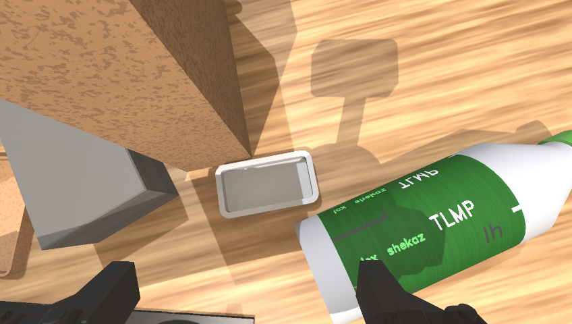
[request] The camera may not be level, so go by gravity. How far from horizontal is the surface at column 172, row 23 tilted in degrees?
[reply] around 90 deg
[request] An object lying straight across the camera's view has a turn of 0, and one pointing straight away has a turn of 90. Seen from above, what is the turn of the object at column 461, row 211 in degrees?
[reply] around 23 deg
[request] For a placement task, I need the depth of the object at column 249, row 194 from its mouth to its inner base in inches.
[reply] around 0.3 in
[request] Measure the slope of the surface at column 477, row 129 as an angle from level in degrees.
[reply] around 0 deg
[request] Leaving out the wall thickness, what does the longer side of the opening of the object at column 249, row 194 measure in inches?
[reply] around 2.4 in
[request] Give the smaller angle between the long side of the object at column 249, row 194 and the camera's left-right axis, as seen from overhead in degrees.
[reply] around 10 deg
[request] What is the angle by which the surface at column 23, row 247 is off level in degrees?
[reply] around 90 deg
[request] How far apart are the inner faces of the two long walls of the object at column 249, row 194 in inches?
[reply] around 1.2 in
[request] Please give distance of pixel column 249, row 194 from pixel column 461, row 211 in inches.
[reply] around 4.9 in
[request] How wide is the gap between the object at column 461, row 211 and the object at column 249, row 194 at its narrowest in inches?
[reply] around 0.5 in
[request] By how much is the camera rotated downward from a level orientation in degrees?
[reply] around 78 deg
